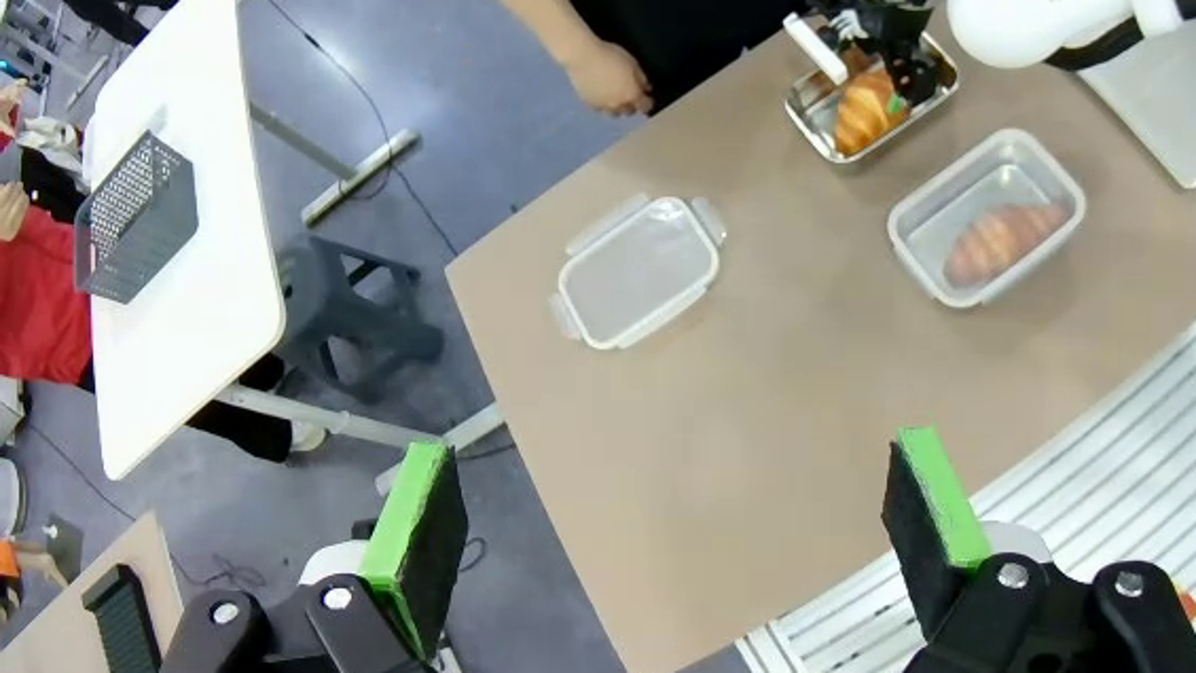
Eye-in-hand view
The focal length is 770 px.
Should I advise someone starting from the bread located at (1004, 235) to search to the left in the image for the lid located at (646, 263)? yes
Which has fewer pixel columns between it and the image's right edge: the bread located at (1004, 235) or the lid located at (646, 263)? the bread
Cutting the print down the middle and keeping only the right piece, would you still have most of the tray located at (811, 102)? yes
